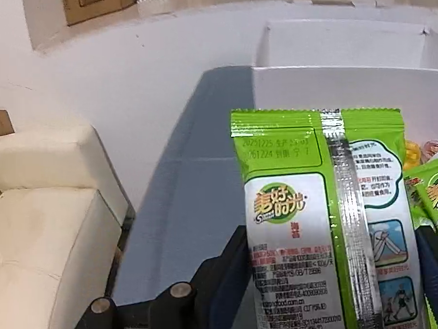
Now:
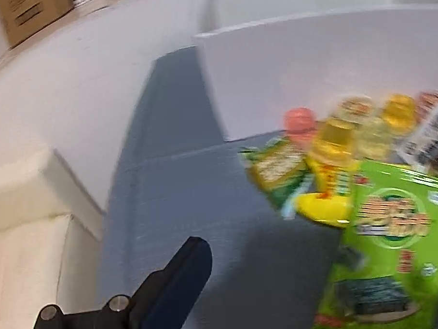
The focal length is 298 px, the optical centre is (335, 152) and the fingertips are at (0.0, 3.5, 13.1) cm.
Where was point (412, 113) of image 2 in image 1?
[417, 158]
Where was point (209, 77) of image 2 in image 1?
[255, 102]
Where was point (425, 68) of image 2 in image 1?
[436, 122]
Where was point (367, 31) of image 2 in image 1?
[388, 87]
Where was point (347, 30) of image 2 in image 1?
[371, 84]
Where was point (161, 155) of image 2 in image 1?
[201, 156]
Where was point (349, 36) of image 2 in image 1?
[373, 89]
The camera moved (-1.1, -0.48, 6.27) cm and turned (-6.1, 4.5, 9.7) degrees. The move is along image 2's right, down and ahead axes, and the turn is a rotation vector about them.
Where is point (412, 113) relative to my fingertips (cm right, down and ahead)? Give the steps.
Match in image 1: (417, 158)
Lens distortion: small
With the camera's turn undone = (417, 158) rotated by (6.1, -4.5, -9.7) degrees = (390, 115)
Parallax in x = 390 − 412 = -22 px
Pixels from centre = 390 − 335 = 55 px
Depth = (focal length × move right − pixels from centre × move ahead) ÷ parallax = (298 × (-1.1) − 55 × 6.27) ÷ (-22) = (-327.8 − 344.85) ÷ (-22) = -672.65 ÷ (-22) = 30.6 cm
Right of the camera ≈ 8.1 cm
Down from the camera ≈ -4.2 cm
From the fingertips = (right, down, depth) − fingertips = (8.1, -4.2, 30.6) − (0.0, 3.5, 13.1) = (8.1, -7.7, 17.5) cm
Is that point where the fingertips would close? no
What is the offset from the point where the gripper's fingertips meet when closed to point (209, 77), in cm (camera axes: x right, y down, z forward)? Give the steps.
Match in image 1: (255, 102)
Lens distortion: too large to triangulate
Depth by eye ≈ 24.3 cm
Right of the camera ≈ -11.3 cm
Down from the camera ≈ -6.7 cm
From the fingertips = (right, down, depth) − fingertips = (-11.3, -6.7, 24.3) − (0.0, 3.5, 13.1) = (-11.3, -10.2, 11.2) cm
Is that point where the fingertips would close? no
